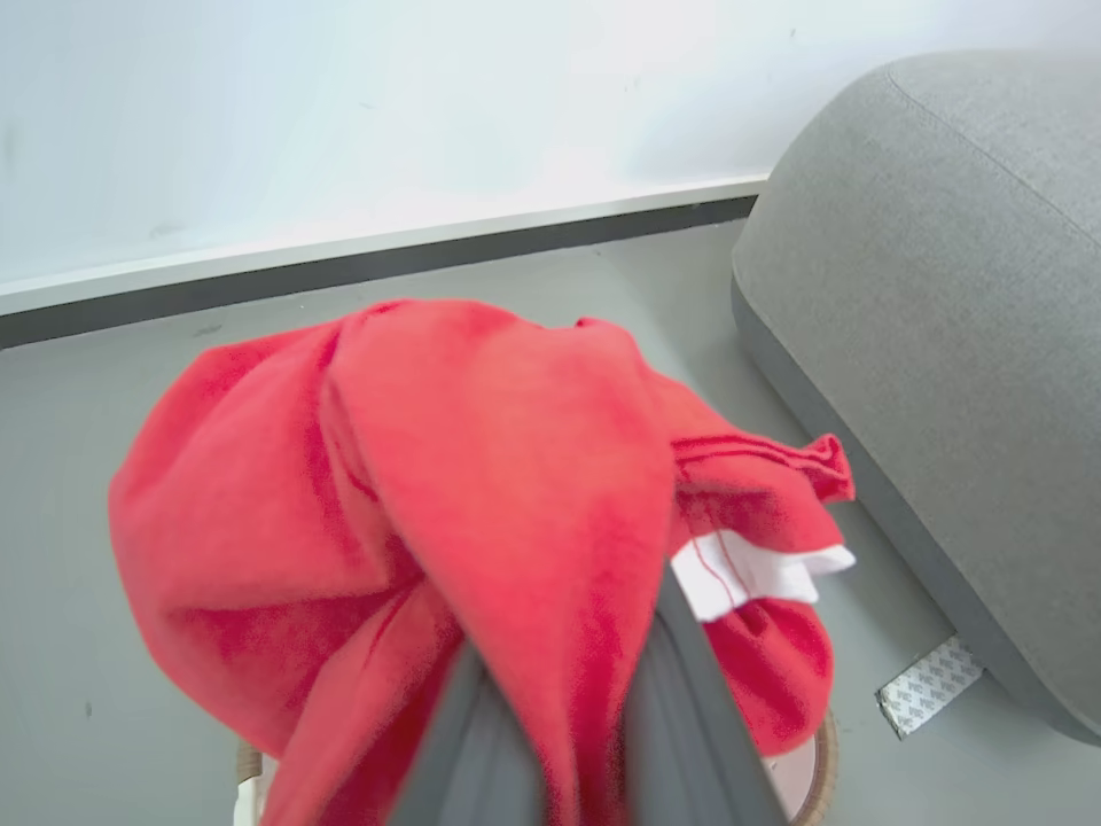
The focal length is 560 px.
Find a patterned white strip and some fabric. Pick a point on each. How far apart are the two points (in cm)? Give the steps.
Patterned white strip: pixel (949, 669), depth ~ 50.6 cm
Fabric: pixel (1020, 254), depth ~ 35.9 cm
Offset in the image plane ~ 34.0 cm
Depth offset = 50.6 - 35.9 = 14.7 cm
Distance = sqrt(offset in the image plane**2 + depth offset**2) = sqrt(34.0**2 + 14.7**2) = 37.0 cm
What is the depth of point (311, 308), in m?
0.602
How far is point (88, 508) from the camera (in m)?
0.450
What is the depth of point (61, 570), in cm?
42.0
